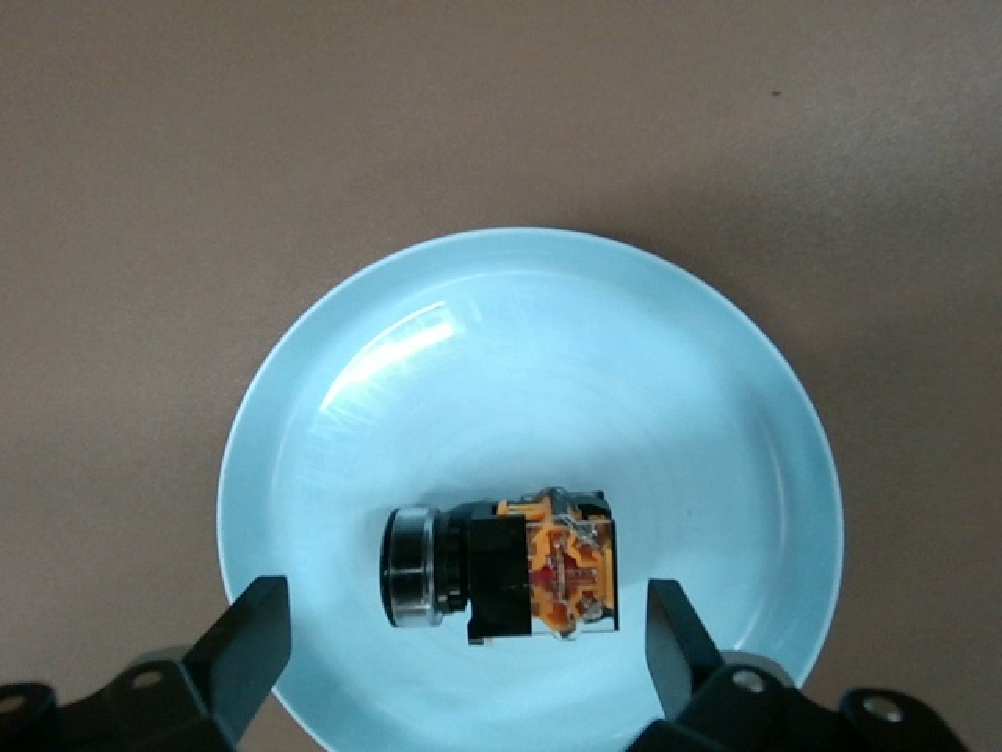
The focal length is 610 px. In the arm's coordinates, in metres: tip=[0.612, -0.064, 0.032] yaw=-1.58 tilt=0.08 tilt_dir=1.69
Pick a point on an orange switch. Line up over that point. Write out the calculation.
Orange switch: at (501, 567)
Going straight down, the gripper lands at: (469, 606)
Offset right in the image: about 0.009 m
Offset up in the image: about 0.011 m
Image right, in the arm's axes = (cos(yaw), sin(yaw)) = (cos(-1.58), sin(-1.58)) = (-0.009, -1.000)
Image up, in the arm's axes = (-sin(yaw), cos(yaw)) = (1.000, -0.009)
Move = offset right * image right + offset up * image up = 0.009 * (-0.009, -1.000) + 0.011 * (1.000, -0.009) = (0.011, -0.009) m
Target = tip + move = (0.612, -0.064) + (0.011, -0.009) = (0.623, -0.073) m
Length of the move = sqrt(0.011^2 + (-0.009)^2) = 0.014 m
Lined up before the move (within 0.02 m)? 0.014 < 0.02, so yes
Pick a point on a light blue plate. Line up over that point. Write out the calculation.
Light blue plate: at (517, 345)
Going straight down, the gripper lands at: (469, 606)
Offset right in the image: about 0.013 m
Offset up in the image: about 0.071 m
Image right, in the arm's axes = (cos(yaw), sin(yaw)) = (cos(-1.58), sin(-1.58)) = (-0.009, -1.000)
Image up, in the arm's axes = (-sin(yaw), cos(yaw)) = (1.000, -0.009)
Move = offset right * image right + offset up * image up = 0.013 * (-0.009, -1.000) + 0.071 * (1.000, -0.009) = (0.071, -0.014) m
Target = tip + move = (0.612, -0.064) + (0.071, -0.014) = (0.683, -0.078) m
Length of the move = sqrt(0.071^2 + (-0.014)^2) = 0.072 m
Lined up before the move (within 0.02 m)? 0.072 >= 0.02, so no
